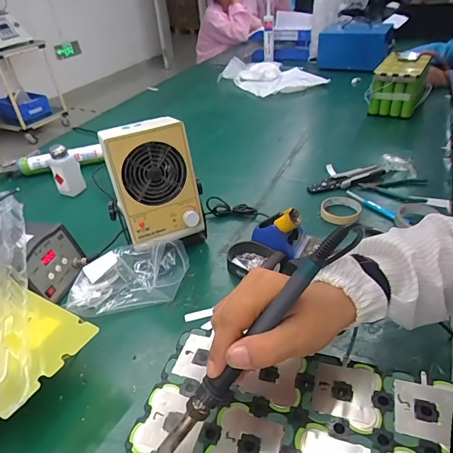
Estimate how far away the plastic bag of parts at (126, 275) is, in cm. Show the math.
Endpoints: (69, 291), (189, 266)
Physical span ≈ 21.8 cm
Apparent span = √((189 - 69)² + (291 - 266)²) = 123 px
Focal length ≈ 370 px
Depth = focal length × physical span / apparent span = 370 × 21.8 / 123 = 65.6 cm
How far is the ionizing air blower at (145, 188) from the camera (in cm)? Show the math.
Endpoints: (139, 121), (172, 240)
Physical span ≈ 23.4 cm
Apparent span = √((172 - 139)² + (240 - 121)²) = 123 px
Depth = focal length × physical span / apparent span = 370 × 23.4 / 123 = 70.4 cm
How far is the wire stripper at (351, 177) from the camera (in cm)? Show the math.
Endpoints: (306, 190), (385, 170)
Physical span ≈ 19.8 cm
Apparent span = √((385 - 306)² + (190 - 170)²) = 81 px
Depth = focal length × physical span / apparent span = 370 × 19.8 / 81 = 90.4 cm
